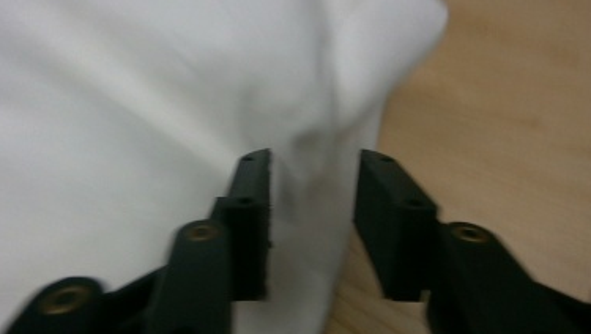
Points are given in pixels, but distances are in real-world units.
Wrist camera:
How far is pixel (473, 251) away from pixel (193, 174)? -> Best guess: 12.9 cm.
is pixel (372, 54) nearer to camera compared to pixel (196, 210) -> no
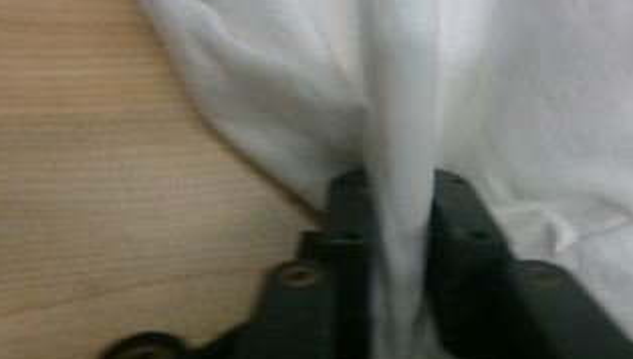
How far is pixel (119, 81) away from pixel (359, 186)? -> Best guess: 7.9 cm.
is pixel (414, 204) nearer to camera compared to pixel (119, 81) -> yes
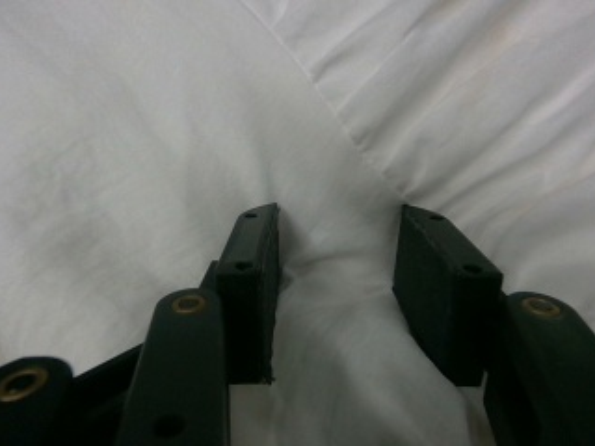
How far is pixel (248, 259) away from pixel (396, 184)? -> Best guess: 6.9 cm.
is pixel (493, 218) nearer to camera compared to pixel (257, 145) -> yes
